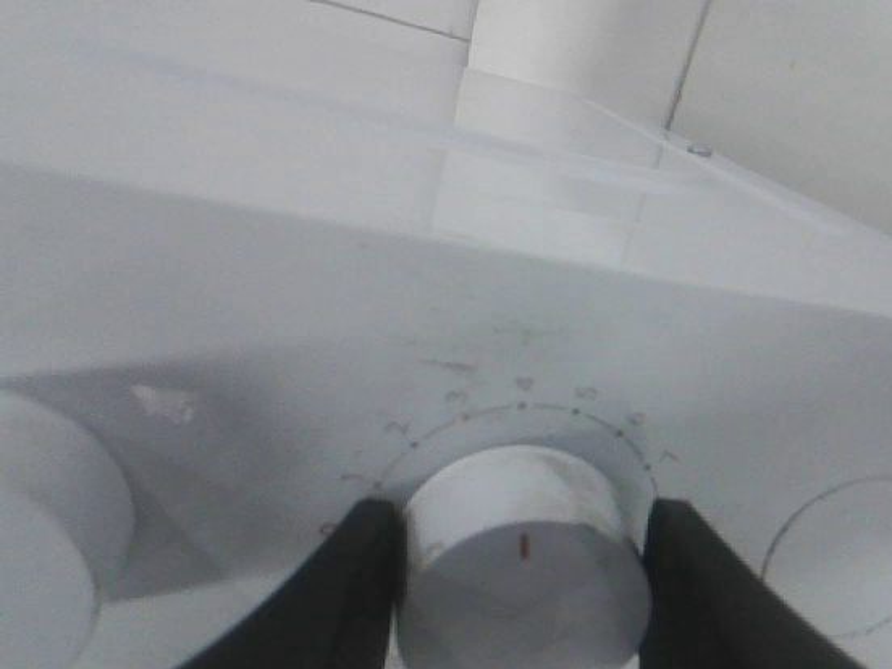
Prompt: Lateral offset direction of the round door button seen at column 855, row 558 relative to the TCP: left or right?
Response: right

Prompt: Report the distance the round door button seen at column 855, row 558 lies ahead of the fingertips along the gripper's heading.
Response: 11mm

